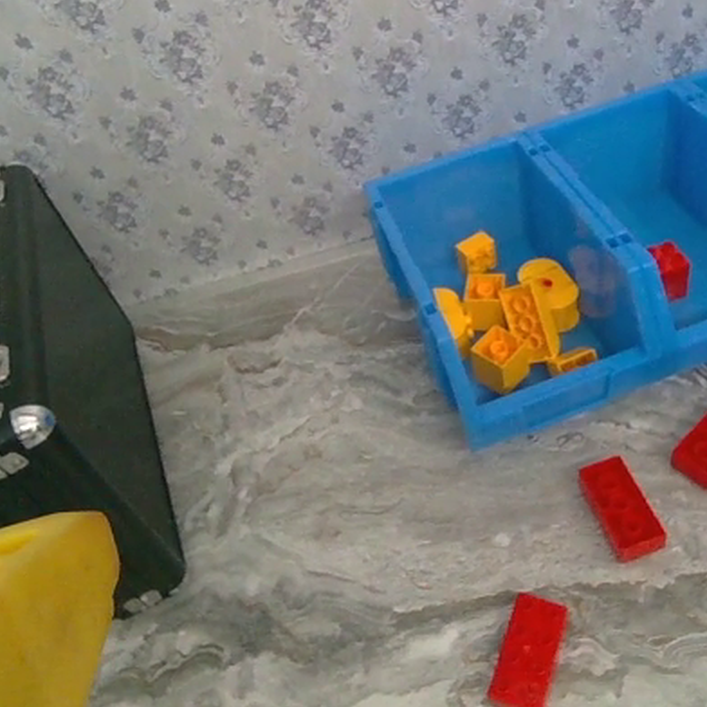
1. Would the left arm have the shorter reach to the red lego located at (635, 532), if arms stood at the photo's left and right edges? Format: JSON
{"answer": "no"}
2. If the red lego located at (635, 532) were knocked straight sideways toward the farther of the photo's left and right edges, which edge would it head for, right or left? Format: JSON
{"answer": "left"}
